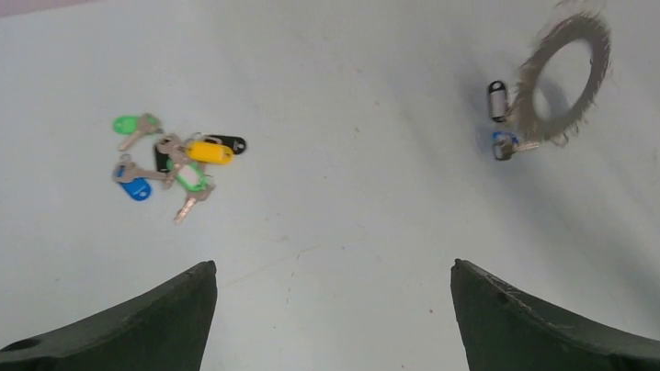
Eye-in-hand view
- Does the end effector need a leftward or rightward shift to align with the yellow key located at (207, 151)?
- Left, as far as I can tell.
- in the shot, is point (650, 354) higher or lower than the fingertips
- Point (650, 354) is lower in the shot.
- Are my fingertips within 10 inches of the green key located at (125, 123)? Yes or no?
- no
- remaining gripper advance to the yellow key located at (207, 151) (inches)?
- Still 9.8 inches.
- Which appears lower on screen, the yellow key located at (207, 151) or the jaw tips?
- The jaw tips are lower in the image.
